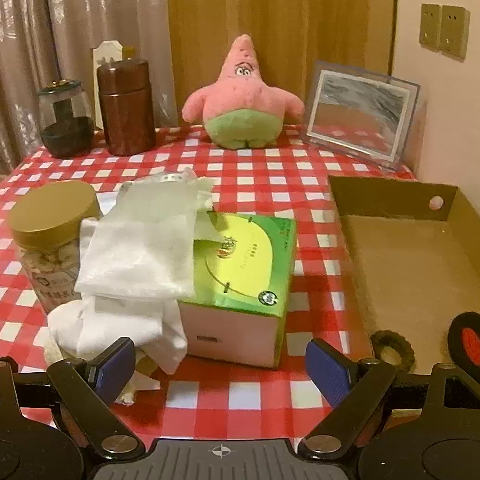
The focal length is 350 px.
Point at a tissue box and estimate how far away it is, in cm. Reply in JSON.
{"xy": [235, 315], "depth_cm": 26.1}
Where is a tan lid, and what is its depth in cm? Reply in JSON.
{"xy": [49, 213], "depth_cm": 28.4}
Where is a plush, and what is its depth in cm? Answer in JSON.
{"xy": [243, 112], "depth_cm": 60.3}
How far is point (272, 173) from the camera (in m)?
0.59
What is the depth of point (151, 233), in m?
0.27
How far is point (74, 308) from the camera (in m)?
0.27
